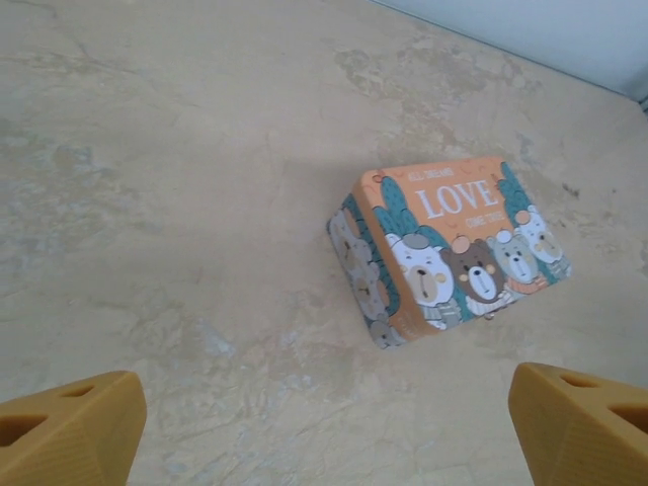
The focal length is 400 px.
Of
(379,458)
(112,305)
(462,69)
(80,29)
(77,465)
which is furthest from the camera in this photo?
(462,69)

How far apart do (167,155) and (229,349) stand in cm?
16.8

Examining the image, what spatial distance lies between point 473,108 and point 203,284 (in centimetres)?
43.6

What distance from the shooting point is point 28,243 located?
0.259 meters

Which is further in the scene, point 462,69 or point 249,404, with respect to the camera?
point 462,69

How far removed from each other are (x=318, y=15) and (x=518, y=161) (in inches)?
12.58

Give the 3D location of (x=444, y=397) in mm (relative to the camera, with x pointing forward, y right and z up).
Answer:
(323, 102, -126)

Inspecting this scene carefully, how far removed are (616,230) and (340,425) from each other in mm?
483

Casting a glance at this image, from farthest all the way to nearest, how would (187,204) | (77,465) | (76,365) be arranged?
(187,204) > (76,365) > (77,465)

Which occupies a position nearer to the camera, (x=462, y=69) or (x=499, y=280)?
(x=499, y=280)

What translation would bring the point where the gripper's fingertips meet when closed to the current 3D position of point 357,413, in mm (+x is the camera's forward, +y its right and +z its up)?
(197, 25, -91)

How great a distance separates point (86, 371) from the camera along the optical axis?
0.240 metres

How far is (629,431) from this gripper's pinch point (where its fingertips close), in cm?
5.6

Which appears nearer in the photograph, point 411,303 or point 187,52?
point 411,303

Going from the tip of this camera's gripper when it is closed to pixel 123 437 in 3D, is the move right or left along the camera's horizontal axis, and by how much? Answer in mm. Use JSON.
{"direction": "left", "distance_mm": 45}

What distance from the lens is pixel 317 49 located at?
46.5cm

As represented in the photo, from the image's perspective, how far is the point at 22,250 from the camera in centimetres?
25.6

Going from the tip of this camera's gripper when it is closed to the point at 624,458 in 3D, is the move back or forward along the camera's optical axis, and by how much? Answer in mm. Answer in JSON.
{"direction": "back", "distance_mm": 33}

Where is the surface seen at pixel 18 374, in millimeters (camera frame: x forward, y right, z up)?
(227, -174, -76)

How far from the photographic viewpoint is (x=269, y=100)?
39.9cm

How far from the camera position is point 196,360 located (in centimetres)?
26.6

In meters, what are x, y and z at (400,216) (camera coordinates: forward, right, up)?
(0.292, 0.059, 0.020)

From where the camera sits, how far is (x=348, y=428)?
0.283 m

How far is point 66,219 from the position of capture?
0.901 ft

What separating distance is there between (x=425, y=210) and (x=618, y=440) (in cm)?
25.2

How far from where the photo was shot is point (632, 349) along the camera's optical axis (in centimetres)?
43.5

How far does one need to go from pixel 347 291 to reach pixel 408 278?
77mm
